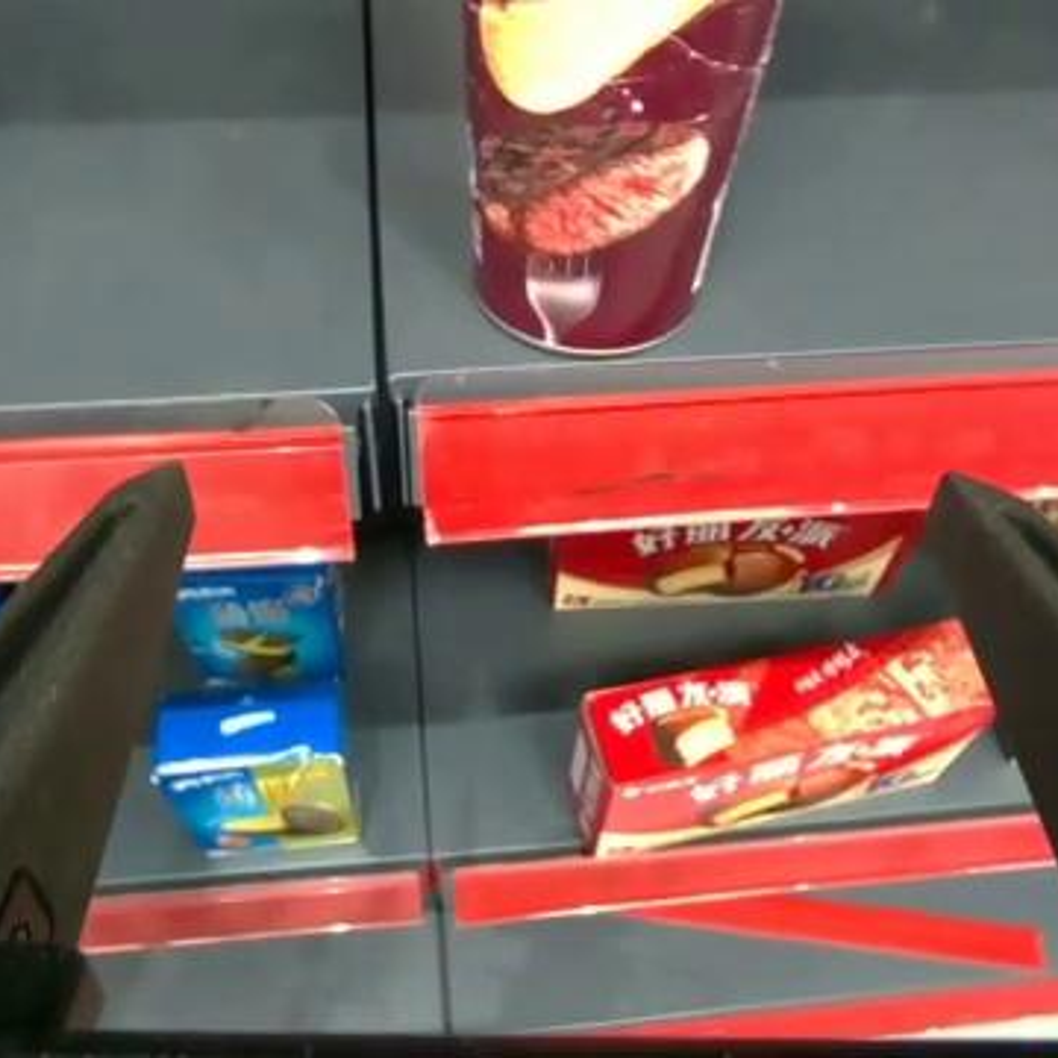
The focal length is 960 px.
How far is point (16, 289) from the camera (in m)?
0.276
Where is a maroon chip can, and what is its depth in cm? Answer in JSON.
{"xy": [615, 83], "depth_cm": 20.0}
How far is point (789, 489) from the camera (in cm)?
26.5
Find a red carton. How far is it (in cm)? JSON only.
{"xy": [759, 739], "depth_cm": 50.2}
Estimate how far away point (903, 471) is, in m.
0.267
